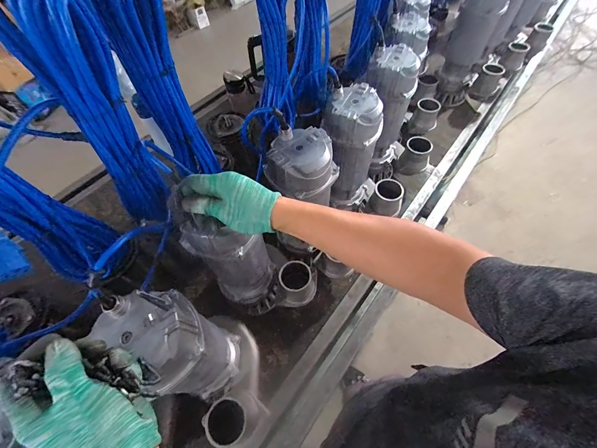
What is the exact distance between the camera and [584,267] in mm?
2001

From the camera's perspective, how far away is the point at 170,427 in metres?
0.552

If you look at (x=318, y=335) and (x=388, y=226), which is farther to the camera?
(x=318, y=335)

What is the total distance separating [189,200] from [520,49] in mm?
1401

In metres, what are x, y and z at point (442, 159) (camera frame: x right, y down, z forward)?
(0.535, -0.241, 1.002)

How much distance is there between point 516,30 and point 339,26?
0.844 meters

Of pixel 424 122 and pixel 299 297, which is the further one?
pixel 424 122

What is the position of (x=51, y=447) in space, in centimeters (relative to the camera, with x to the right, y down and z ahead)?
(-20.4, 18.5, 22.3)

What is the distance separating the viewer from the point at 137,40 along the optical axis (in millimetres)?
314

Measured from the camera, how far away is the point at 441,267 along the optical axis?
13.81 inches

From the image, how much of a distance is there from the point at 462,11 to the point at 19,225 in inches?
53.13

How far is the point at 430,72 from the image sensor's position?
1129 millimetres

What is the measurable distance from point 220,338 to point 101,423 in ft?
0.905

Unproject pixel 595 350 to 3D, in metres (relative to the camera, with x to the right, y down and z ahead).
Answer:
(0.217, 0.093, 0.197)

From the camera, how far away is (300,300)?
63.9 cm

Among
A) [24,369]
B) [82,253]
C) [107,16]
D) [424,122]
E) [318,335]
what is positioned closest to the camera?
[24,369]

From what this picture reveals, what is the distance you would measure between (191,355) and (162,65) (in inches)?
15.22

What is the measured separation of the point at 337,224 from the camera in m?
0.368

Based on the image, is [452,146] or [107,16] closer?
[107,16]

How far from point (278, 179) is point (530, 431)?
0.444 meters

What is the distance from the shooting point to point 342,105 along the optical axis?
0.556 m

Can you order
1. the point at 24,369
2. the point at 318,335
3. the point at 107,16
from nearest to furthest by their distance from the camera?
the point at 24,369 < the point at 107,16 < the point at 318,335

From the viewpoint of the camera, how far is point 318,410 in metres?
0.614
